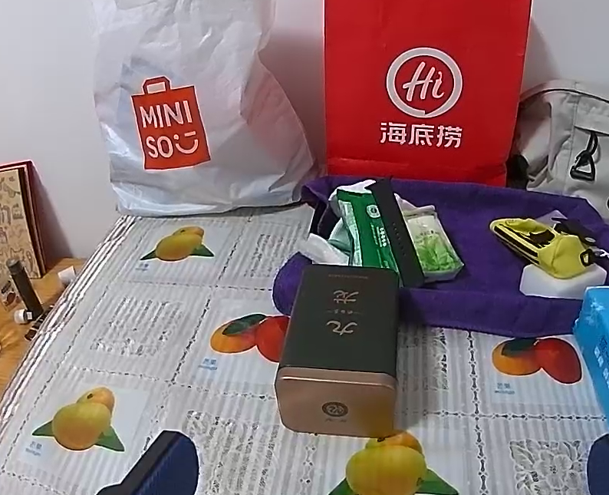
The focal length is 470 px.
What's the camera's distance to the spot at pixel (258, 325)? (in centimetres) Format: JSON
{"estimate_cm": 41.9}
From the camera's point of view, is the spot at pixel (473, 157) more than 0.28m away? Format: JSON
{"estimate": true}
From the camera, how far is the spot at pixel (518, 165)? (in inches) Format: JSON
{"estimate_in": 23.4}
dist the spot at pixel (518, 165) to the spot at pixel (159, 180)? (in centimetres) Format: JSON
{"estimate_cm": 46.7}
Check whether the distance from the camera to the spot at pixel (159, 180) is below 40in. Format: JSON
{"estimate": true}
